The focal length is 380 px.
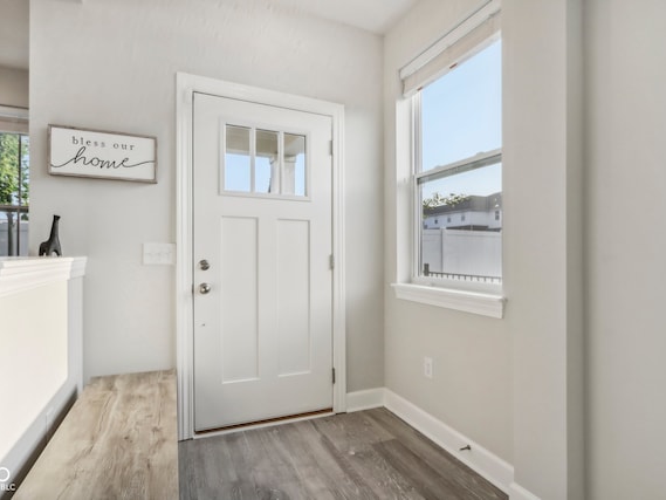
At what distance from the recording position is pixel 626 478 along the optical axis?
4.22ft

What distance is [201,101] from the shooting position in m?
2.25

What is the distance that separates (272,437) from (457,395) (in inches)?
43.1

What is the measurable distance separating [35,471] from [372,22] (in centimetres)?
293

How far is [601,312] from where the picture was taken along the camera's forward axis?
1.37 meters

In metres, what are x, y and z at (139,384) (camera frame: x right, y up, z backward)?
(-0.97, -0.68, -1.90)

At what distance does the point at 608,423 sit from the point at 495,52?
173 cm

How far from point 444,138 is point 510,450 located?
1704 millimetres

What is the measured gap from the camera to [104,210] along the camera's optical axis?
204 centimetres

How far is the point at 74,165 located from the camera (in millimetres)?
1957

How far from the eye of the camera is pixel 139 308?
211cm

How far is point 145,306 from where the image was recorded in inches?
83.6

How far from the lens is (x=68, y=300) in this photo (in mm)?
1730

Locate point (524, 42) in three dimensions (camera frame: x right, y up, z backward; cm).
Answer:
(79, 86, -155)

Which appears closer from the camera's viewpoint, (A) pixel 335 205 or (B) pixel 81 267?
(B) pixel 81 267

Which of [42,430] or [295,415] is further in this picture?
[295,415]

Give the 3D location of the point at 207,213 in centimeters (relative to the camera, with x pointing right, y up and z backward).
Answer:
(-75, 22, -225)

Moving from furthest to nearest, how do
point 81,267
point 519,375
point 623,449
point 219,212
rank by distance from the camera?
point 219,212, point 81,267, point 519,375, point 623,449

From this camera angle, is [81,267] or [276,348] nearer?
[81,267]

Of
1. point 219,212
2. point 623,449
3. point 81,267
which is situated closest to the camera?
point 623,449

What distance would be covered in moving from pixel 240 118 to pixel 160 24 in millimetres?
660

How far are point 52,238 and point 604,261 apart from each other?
2.39m

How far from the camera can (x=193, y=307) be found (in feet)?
7.26
